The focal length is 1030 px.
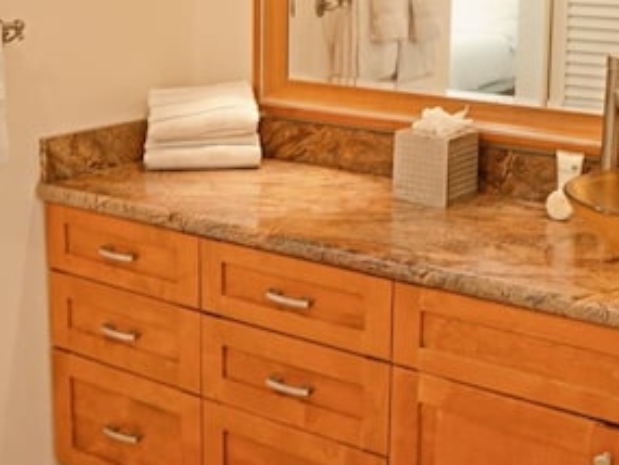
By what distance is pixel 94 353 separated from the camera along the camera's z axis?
2.47 m

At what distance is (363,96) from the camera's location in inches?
99.2

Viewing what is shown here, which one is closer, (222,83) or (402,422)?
(402,422)

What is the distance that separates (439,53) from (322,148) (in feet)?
1.33

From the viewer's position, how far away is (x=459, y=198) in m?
2.29

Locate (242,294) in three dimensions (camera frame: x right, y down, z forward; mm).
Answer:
(-139, 125, 2164)

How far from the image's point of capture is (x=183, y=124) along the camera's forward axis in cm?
251

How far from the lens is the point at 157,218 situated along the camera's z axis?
223 centimetres

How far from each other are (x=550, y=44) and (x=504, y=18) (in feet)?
0.40

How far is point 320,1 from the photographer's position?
254 cm

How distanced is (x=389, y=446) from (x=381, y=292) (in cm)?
31

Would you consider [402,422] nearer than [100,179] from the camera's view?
Yes

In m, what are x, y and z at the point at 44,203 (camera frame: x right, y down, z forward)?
(-0.62, -0.07, 2.43)

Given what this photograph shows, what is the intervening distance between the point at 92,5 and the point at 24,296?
2.31 feet

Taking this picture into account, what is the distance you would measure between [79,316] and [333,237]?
748 millimetres

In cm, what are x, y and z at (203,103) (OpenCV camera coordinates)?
(-26, -32, 255)

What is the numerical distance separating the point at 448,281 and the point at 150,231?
28.6 inches

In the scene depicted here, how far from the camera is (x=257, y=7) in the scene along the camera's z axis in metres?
2.62

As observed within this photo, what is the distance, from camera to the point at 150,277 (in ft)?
7.54

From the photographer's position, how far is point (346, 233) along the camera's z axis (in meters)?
2.07
